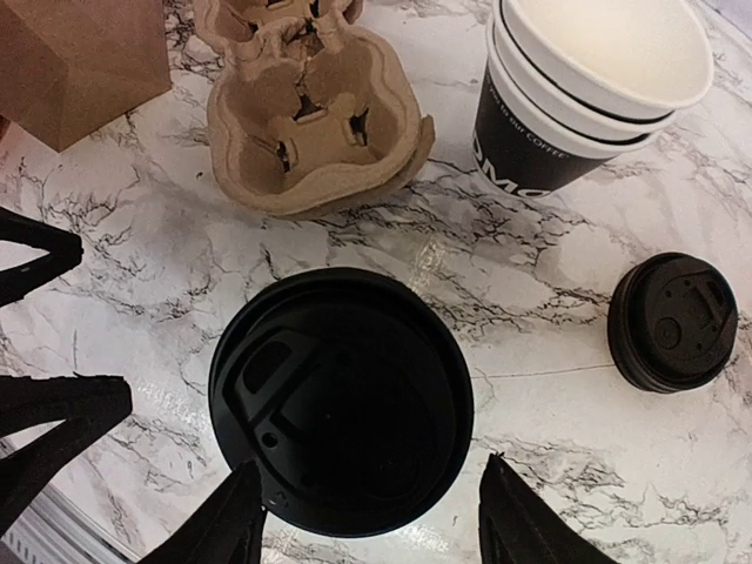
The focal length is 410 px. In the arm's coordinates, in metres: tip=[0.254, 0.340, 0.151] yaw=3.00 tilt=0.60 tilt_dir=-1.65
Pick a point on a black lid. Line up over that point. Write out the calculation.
Black lid: at (341, 387)
Going straight down, the gripper lands at: (372, 467)
Gap right in the image: about -0.008 m
Gap up in the image: about 0.024 m
Image right, in the arm's axes = (cos(yaw), sin(yaw)) = (cos(3.00), sin(3.00)) = (-0.990, 0.141)
Image up, in the arm's axes = (-sin(yaw), cos(yaw)) = (-0.141, -0.990)
Move = gap right * image right + gap up * image up = -0.008 * (-0.990, 0.141) + 0.024 * (-0.141, -0.990) = (0.005, -0.025) m
New position = tip + move = (0.254, 0.340) + (0.005, -0.025) = (0.259, 0.315) m
Distance to move = sqrt(0.005^2 + (-0.025)^2) = 0.025 m
Lined up already (within 0.02 m)? 0.025 >= 0.02, so no
